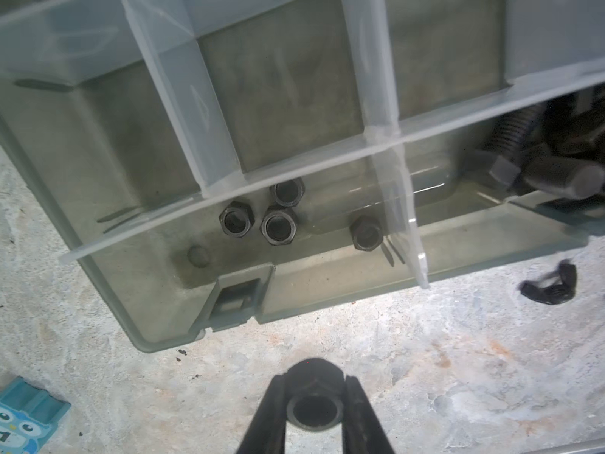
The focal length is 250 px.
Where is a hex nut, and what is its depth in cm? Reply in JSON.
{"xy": [238, 216], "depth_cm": 15.9}
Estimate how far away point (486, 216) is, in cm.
15.3
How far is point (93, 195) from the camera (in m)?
0.129
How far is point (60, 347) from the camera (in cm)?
20.5
